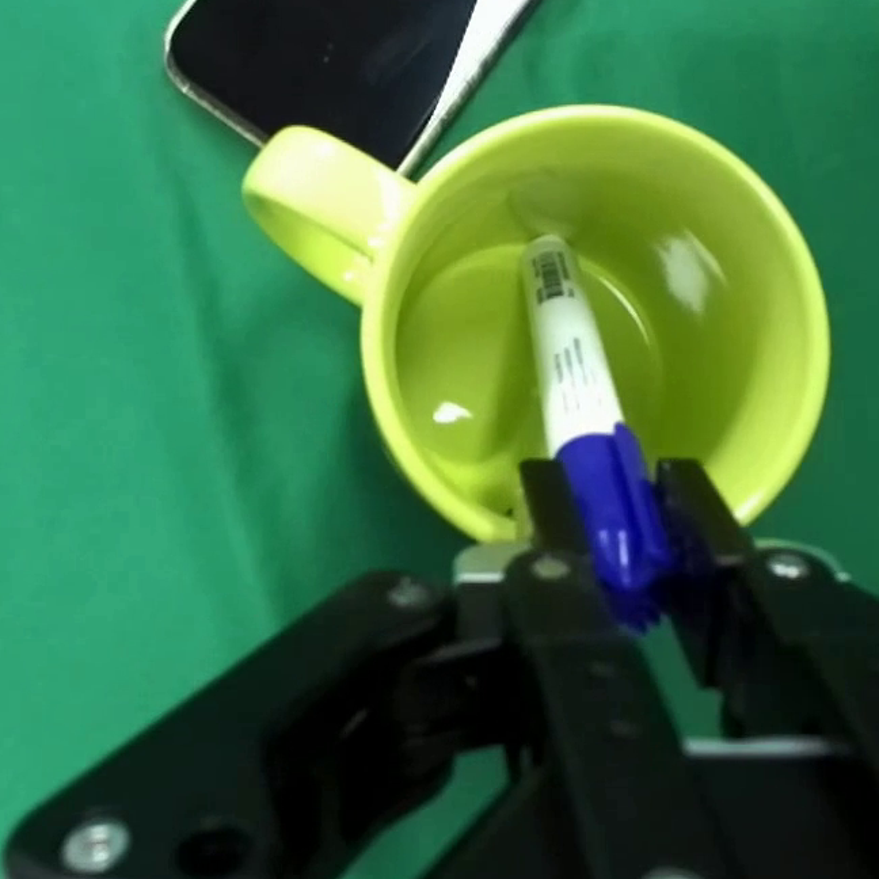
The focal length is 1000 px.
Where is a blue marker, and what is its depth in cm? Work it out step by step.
Pixel: (592, 444)
Edge pixels: (548, 445), (623, 420)
Span in the image = sqrt((623 - 548)**2 + (445 - 420)**2) = 79 px
Actual span ~ 1.4 cm
Distance from the camera = focal length * actual span / span in the image = 1000 * 1.4 / 79 = 17.7 cm
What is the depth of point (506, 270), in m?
0.257
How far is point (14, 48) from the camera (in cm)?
26.7
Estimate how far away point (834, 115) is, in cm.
28.2
